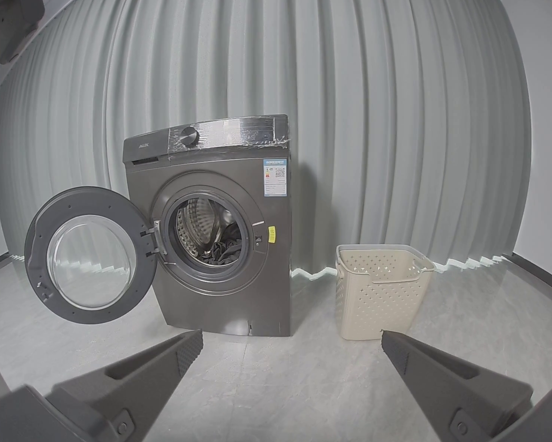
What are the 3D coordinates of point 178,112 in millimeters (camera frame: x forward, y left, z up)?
(998, 577, 638)

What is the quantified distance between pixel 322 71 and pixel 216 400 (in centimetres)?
155.0

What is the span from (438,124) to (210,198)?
1379 millimetres

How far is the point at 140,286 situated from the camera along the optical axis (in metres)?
0.597

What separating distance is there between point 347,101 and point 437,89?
2.091 ft

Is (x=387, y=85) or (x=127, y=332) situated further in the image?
(x=387, y=85)

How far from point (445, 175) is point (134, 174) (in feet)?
5.471

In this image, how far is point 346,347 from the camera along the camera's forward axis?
26.32 inches

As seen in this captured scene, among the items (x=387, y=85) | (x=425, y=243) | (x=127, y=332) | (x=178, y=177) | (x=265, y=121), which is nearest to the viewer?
(x=265, y=121)

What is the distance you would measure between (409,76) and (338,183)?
82.9cm

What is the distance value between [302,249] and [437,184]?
100.4 cm

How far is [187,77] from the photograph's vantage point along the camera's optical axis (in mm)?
962

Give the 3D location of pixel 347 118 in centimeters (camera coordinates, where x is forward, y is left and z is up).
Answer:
(99.7, -39.9, 58.9)

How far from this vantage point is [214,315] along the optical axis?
2.412 ft

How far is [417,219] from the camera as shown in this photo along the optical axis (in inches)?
43.78

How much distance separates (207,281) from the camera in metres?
0.695

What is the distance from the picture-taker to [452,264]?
46.77 inches

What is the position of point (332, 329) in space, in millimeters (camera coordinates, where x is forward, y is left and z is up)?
(780, -253, -493)

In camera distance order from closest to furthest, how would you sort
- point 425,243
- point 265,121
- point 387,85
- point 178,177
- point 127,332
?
point 265,121, point 178,177, point 127,332, point 387,85, point 425,243

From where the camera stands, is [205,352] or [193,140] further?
[205,352]

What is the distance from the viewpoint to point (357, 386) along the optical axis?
49.3 cm

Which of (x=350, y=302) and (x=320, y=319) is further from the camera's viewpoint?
(x=320, y=319)

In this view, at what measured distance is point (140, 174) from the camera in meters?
0.600
